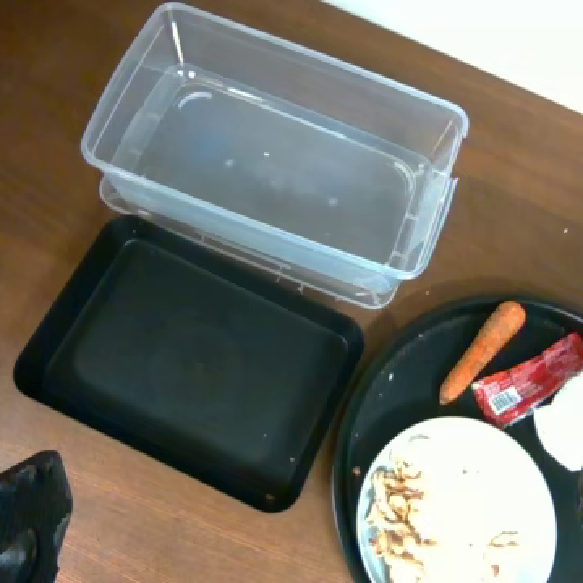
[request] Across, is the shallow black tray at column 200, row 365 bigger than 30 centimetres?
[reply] no
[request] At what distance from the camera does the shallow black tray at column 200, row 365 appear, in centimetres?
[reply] 50.5 centimetres
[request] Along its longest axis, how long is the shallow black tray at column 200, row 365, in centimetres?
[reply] 28.0 centimetres
